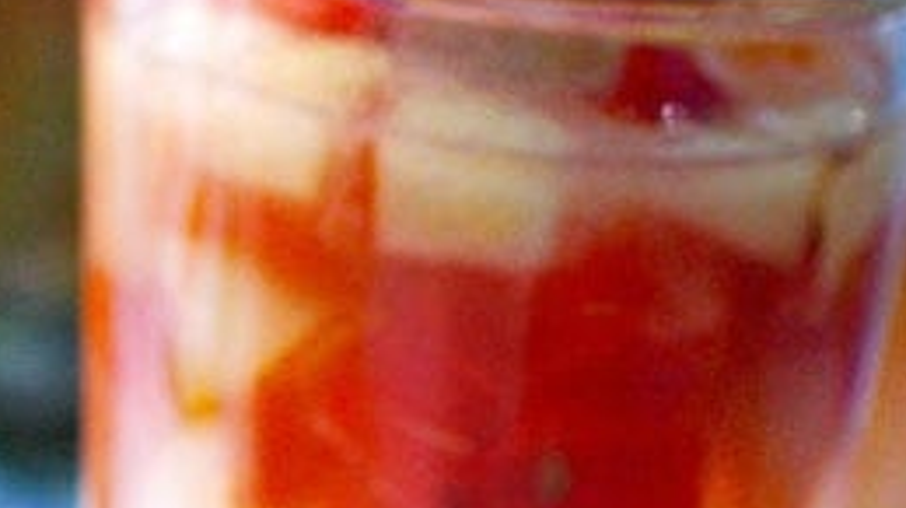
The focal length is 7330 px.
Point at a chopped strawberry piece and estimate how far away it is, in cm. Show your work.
Pixel: (505, 436)
Edge pixels: (253, 488), (715, 390)
Apparent size = sqrt((715 - 253)**2 + (488 - 390)**2) = 472 px
True size ~ 3.8 cm
Distance = focal length * true size / apparent size = 7330 * 3.8 / 472 = 59.0 cm
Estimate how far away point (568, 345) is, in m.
0.592
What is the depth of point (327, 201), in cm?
59.3
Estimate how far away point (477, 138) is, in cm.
59.0
